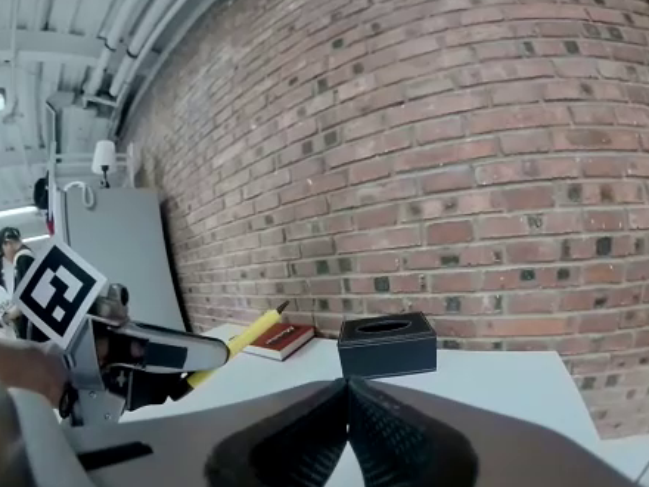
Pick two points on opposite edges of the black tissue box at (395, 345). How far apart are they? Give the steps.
True span: about 20.1 cm
Endpoints: (337, 352), (437, 340)
Span in pixels = sqrt((437 - 337)^2 + (352 - 340)^2) = 101 px
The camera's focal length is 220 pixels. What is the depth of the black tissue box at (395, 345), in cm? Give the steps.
Distance from the camera = focal length * true span / span in pixels = 220 * 20.1 / 101 = 43.8 cm
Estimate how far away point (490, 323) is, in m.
0.47
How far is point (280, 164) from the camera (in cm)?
63.0
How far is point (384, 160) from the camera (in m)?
0.50
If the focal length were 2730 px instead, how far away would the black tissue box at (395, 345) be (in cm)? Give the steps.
Distance from the camera = focal length * true span / span in pixels = 2730 * 20.1 / 101 = 543.3 cm
